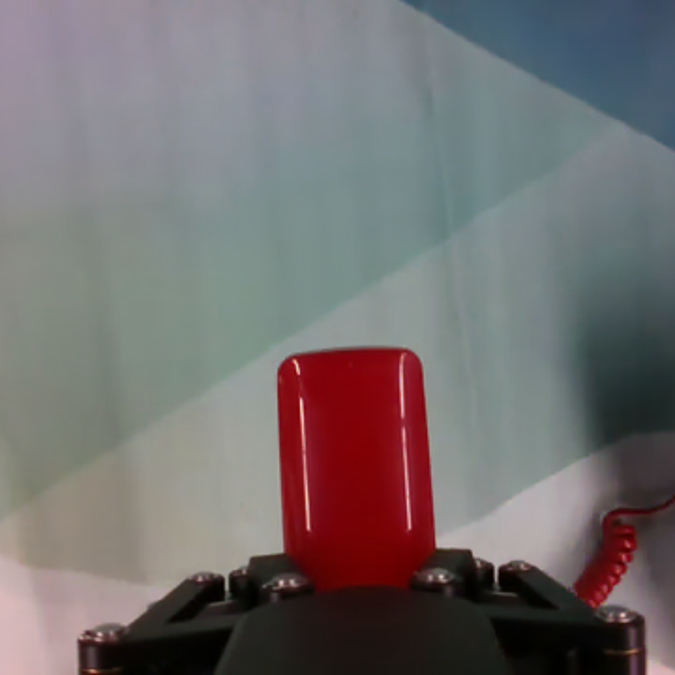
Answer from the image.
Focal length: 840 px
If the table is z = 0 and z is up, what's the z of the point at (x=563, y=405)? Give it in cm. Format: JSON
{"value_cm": 0.0}
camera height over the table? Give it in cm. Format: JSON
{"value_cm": 38.0}
